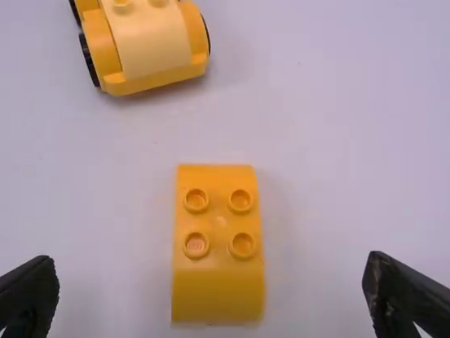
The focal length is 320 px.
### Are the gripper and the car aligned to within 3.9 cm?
nope

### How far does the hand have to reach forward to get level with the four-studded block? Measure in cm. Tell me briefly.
Around 1.4 cm forward.

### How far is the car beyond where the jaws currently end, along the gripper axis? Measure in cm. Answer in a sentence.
The car is 8.0 cm ahead.

